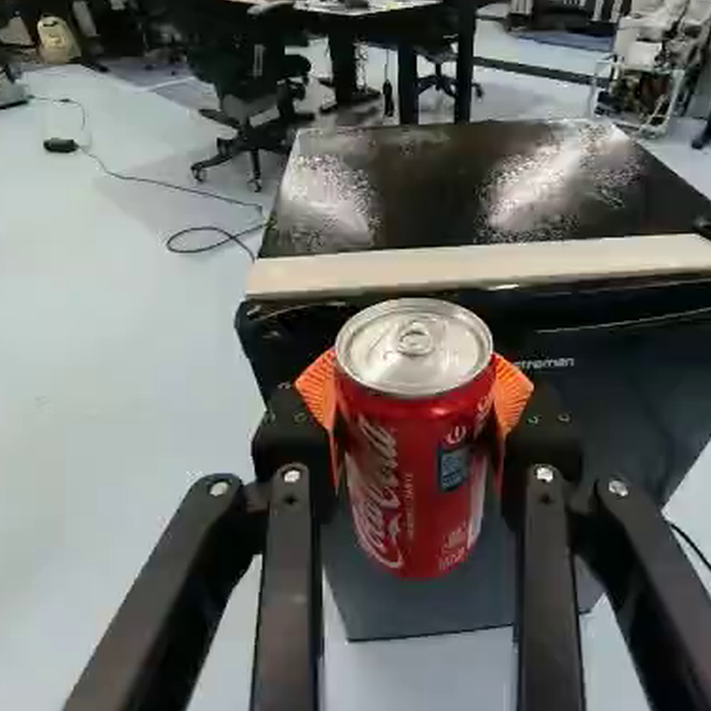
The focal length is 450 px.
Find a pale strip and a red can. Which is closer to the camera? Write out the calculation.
Pale strip: at (412, 270), depth ≈ 38.6 cm
Red can: at (412, 359), depth ≈ 15.6 cm
Compare the depths: 15.6 < 38.6
Closer: red can
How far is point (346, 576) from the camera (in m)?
0.665
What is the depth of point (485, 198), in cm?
49.4
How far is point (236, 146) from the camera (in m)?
2.456
